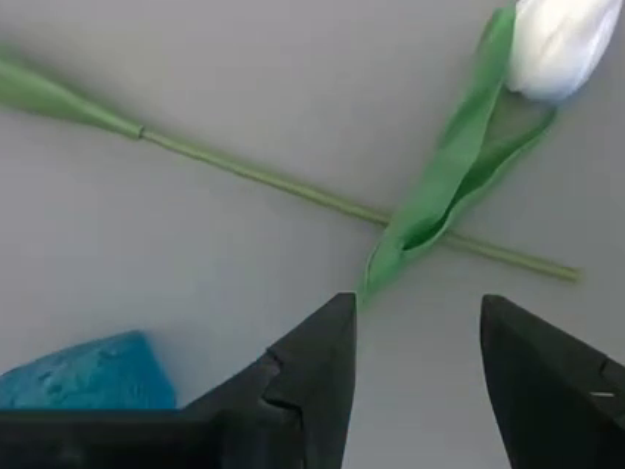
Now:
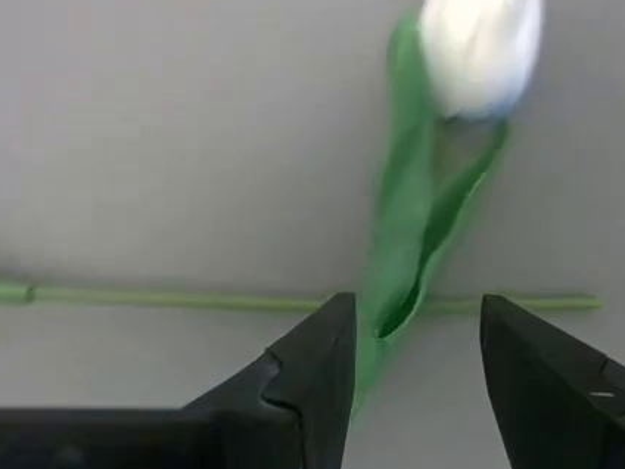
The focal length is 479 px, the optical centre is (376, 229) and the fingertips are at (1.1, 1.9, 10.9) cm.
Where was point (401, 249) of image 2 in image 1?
[441, 185]
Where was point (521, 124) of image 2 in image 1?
[567, 114]
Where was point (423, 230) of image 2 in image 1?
[463, 176]
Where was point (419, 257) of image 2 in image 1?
[453, 196]
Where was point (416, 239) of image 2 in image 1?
[456, 181]
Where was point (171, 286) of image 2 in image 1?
[252, 162]
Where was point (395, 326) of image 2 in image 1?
[418, 244]
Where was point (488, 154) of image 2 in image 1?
[535, 129]
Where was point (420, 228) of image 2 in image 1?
[462, 173]
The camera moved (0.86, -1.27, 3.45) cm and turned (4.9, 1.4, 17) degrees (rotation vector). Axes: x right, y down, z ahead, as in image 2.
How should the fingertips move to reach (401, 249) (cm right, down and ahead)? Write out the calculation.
Match in image 1: (441, 185)
Lens distortion: small
Corrected for the turn = (441, 185) rotated by (-4.9, -1.4, -17) degrees = (419, 210)
Disparity in y = 210 - 249 = -39 px
Pixels from centre = 210 - 229 = -19 px
Depth = (focal length · move down - pixels from centre · move ahead) / disparity = (479 · (-1.27) - (-19) · 3.45) / (-39) = (-608.33 - (-65.55)) / (-39) = -542.78 / (-39) = 13.9 cm
Right of the camera = (x - centre x) · depth / focal length = (401 - 376) · 13.9 / 479 = 0.7 cm
Down from the camera = (y - centre y) · depth / focal length = (249 - 229) · 13.9 / 479 = 0.6 cm
Offset = (right, down, depth) - fingertips = (0.7, 0.6, 13.9) - (1.1, 1.9, 10.9) = (-0.4, -1.3, 3.0) cm
Would the fingertips close on that exact spot? no
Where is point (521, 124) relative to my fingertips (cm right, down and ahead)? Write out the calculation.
Match in image 1: (567, 114)
Lens distortion: small, but the parallax is too slight for a reliable depth
Depth by eye ≈ 13.5 cm
Right of the camera = (x - centre x) · depth / focal length = (521 - 376) · 13.5 / 479 = 4.1 cm
Down from the camera = (y - centre y) · depth / focal length = (124 - 229) · 13.5 / 479 = -3.0 cm
Offset = (right, down, depth) - fingertips = (4.1, -3.0, 13.5) - (1.1, 1.9, 10.9) = (3.0, -4.9, 2.6) cm
Would the fingertips close on that exact spot? no
